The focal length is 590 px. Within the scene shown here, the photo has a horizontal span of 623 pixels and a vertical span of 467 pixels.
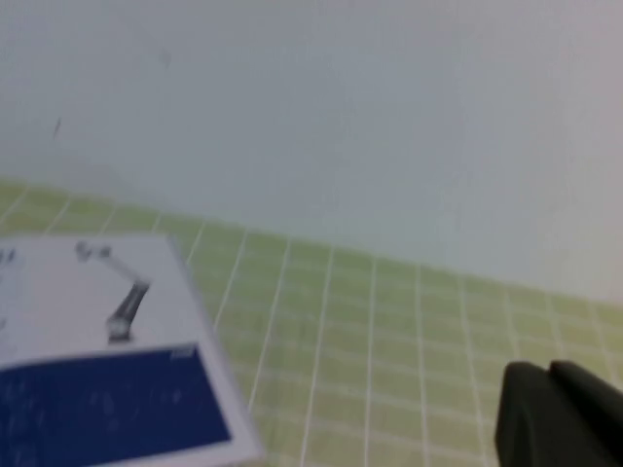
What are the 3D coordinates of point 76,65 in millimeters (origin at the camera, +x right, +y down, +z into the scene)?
(-220, -172, 564)

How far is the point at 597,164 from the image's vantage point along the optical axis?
574mm

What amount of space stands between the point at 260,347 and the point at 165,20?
0.995 ft

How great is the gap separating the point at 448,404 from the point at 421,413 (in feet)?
0.10

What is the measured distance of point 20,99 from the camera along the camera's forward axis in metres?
0.59

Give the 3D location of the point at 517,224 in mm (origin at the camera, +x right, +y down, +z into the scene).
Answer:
(220, -24, 629)

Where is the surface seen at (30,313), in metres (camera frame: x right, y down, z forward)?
(-0.239, 0.057, 0.510)

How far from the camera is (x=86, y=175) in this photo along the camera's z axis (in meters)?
0.65

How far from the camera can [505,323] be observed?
62.4 centimetres

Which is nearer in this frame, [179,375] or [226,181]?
[179,375]

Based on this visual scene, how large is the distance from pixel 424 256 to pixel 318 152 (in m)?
0.18

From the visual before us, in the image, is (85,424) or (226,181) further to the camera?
(226,181)

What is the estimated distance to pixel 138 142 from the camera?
2.015 feet

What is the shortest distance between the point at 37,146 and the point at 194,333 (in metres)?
0.28

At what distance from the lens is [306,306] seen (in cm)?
59.2

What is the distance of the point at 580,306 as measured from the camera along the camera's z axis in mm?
666

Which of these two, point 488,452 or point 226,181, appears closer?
point 488,452

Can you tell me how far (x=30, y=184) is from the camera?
25.34 inches

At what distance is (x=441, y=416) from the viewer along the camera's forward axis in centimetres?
51.5

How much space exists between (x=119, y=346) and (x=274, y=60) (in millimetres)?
289

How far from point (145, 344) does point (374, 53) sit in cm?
32.6
